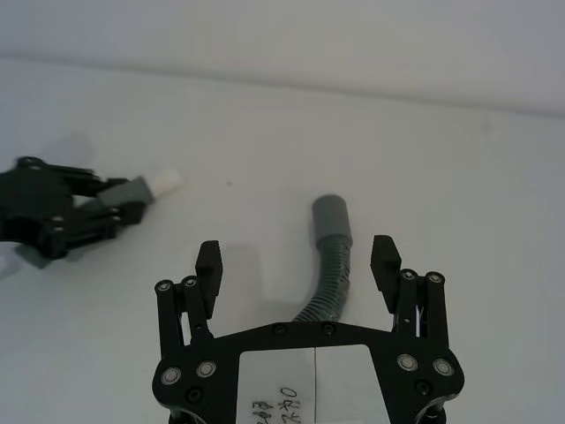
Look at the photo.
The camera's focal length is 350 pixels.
The camera sees the surface at x=379, y=368 at a depth of 0.103 metres.
The camera sees the socket cuff @ x=331, y=217 at a depth of 0.266 metres.
The camera sees the surface at x=119, y=33 at a depth of 0.369 metres.
The camera sees the surface at x=549, y=290 at a depth of 0.255 metres.
The camera sees the surface at x=463, y=399 at a depth of 0.208 metres.
The camera sees the surface at x=353, y=397 at a depth of 0.095 metres.
Depth-wise, of the surface at x=173, y=173 and the surface at x=472, y=341, the nearer is the surface at x=472, y=341.
